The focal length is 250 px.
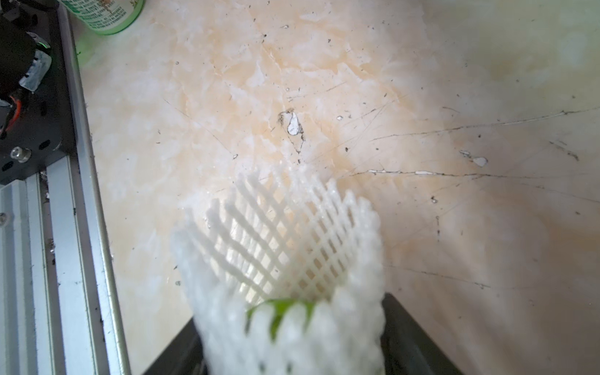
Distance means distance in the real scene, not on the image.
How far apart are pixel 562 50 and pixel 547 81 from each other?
0.025 metres

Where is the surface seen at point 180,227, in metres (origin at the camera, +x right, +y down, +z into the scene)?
(-0.084, 0.026, 0.171)

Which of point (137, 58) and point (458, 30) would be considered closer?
point (458, 30)

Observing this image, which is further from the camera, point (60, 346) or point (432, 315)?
point (60, 346)

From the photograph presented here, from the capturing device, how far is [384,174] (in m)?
0.159

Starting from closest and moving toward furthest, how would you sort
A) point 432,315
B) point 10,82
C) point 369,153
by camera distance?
point 432,315
point 369,153
point 10,82

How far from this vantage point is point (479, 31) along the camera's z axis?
17.1 centimetres

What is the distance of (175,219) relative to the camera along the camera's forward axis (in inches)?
6.86

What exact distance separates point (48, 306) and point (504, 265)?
29.3 cm

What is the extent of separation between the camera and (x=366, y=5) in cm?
19.0

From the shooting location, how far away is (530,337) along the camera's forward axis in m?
0.130

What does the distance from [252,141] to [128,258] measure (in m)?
0.117

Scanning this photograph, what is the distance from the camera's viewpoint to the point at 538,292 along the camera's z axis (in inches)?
5.25

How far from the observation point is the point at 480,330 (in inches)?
5.26

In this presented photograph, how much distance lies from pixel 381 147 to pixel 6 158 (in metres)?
0.298

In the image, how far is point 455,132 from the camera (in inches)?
6.22

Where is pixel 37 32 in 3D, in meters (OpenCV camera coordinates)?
(-0.257, -0.141, 0.227)

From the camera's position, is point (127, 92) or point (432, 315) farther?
point (127, 92)

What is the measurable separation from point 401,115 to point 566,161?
0.310 feet

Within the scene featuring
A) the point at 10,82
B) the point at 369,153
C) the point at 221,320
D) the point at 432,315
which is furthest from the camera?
the point at 10,82

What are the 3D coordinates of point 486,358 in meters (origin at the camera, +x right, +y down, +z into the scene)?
(0.095, 0.081, 0.131)

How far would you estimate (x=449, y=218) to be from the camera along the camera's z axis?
5.81 inches

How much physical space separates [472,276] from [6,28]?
0.380 meters
